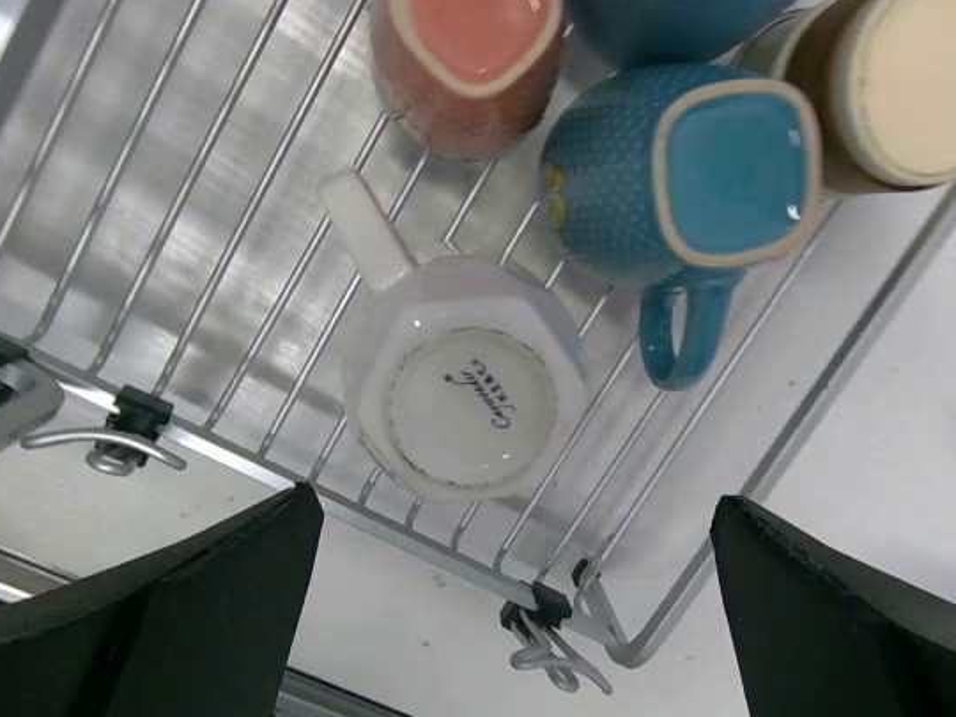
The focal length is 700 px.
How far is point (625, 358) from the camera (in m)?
0.361
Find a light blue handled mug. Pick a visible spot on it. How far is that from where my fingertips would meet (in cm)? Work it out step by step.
Where the fingertips would meet: pixel (515, 506), depth ≈ 14.9 cm
Light blue handled mug: pixel (680, 170), depth ≈ 19.1 cm
Ahead = object depth − fingertip depth = 19.1 − 14.9 = 4.2 cm
Right of the fingertips ≈ 4.4 cm
Down from the fingertips ≈ -8.8 cm
Distance = √(ahead² + right² + down²) = √(4.2² + 4.4² + (-8.8)²) = 10.7 cm
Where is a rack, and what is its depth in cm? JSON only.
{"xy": [161, 255], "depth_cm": 30.9}
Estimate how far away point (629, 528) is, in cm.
39.3
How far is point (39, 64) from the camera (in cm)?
27.9
